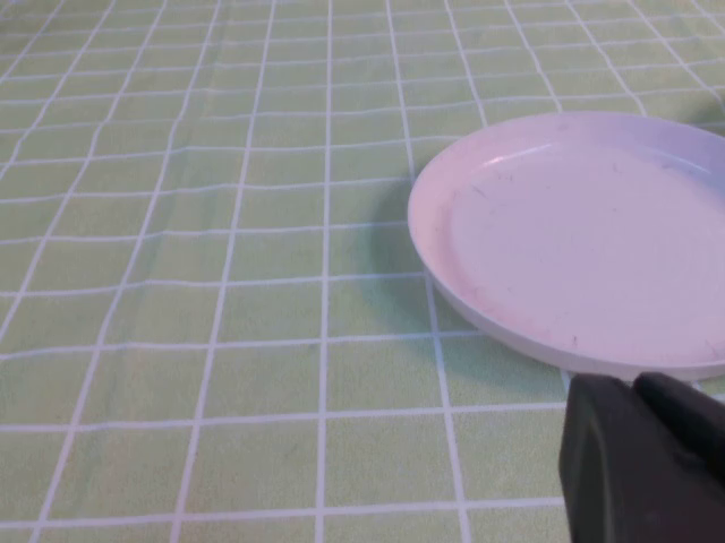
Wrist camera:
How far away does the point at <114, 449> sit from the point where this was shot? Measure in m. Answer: Around 0.257 m.
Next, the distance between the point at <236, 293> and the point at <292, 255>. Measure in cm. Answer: Straight line: 3.6 cm.
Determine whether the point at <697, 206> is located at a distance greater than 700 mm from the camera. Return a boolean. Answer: False
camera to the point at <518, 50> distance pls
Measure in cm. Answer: Approximately 49.0 cm.
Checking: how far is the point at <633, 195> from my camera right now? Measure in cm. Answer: I'd estimate 35.1 cm.
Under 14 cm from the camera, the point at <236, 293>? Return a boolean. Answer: False
